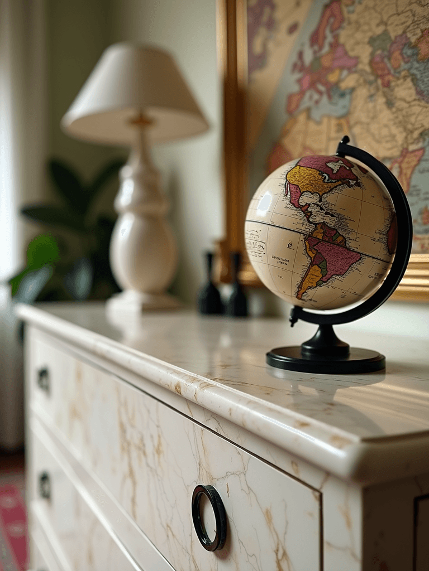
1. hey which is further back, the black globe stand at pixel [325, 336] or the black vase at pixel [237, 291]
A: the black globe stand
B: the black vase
B
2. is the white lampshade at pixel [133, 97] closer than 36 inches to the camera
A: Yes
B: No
B
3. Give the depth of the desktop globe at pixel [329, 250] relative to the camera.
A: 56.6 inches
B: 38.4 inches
B
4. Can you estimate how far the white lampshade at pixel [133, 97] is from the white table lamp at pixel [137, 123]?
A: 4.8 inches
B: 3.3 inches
A
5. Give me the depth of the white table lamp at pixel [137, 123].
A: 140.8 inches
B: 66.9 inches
B
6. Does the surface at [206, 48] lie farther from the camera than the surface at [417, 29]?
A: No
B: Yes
B
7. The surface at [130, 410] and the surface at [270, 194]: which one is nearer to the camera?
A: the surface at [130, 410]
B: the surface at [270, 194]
B
